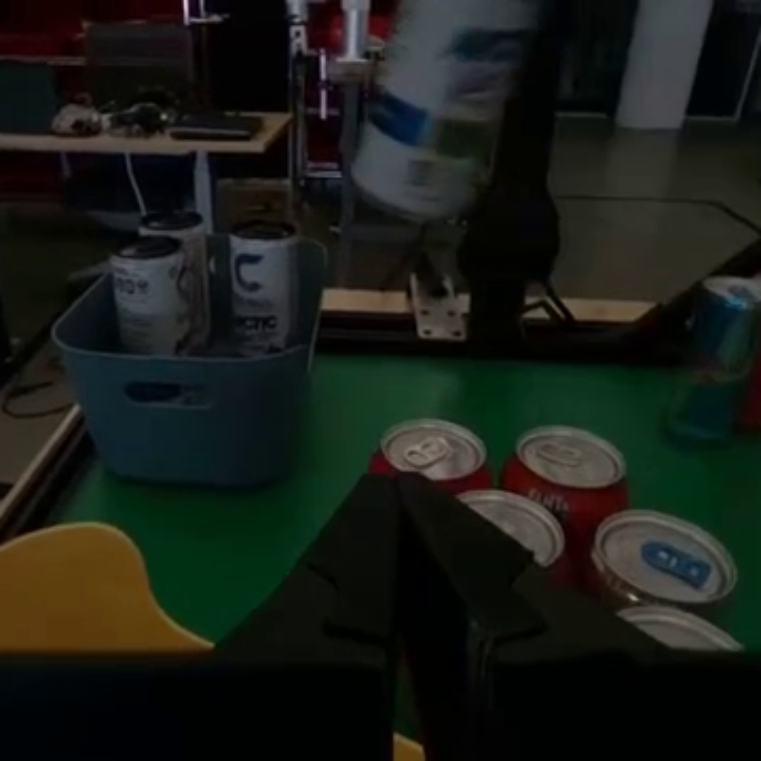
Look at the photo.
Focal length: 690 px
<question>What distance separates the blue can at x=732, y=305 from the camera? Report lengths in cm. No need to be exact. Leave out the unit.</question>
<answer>52</answer>
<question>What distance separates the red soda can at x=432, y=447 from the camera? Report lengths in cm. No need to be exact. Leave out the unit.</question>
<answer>36</answer>
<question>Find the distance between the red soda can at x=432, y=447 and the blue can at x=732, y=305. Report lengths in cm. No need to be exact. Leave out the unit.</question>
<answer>32</answer>
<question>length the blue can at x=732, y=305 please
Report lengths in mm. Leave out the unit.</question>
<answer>137</answer>
